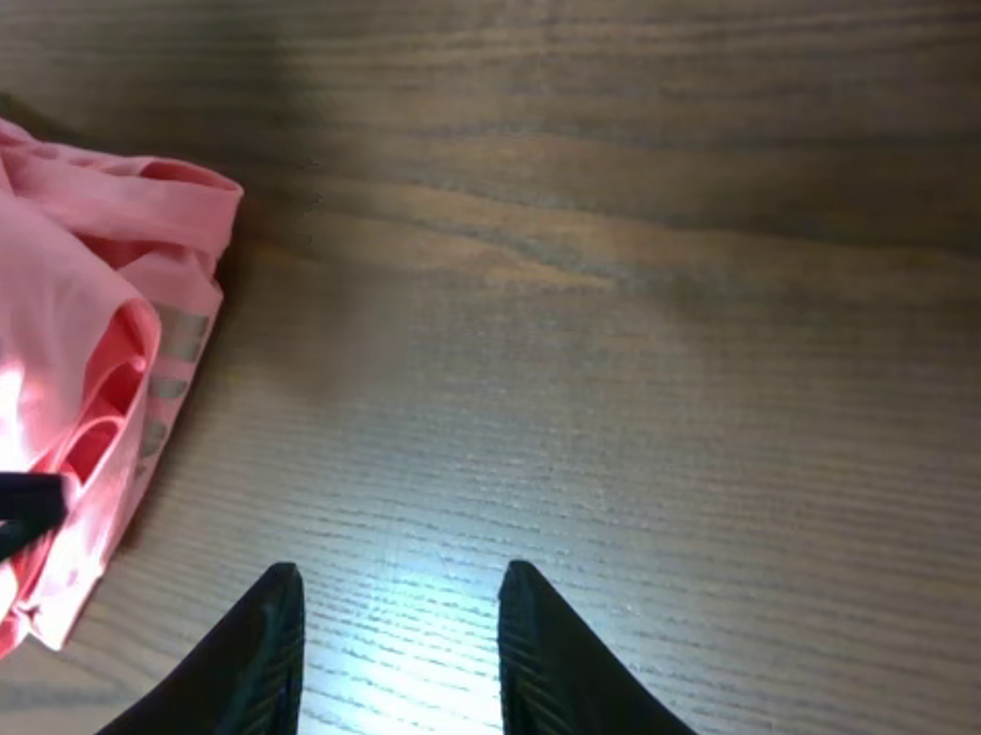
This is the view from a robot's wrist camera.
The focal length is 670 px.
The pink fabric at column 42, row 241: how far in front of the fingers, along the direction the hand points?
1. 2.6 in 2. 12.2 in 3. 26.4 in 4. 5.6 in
4
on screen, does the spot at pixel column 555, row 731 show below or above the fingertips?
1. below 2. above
1
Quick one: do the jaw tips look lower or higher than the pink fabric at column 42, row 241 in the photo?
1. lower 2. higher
1
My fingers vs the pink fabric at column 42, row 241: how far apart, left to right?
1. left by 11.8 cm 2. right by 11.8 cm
1
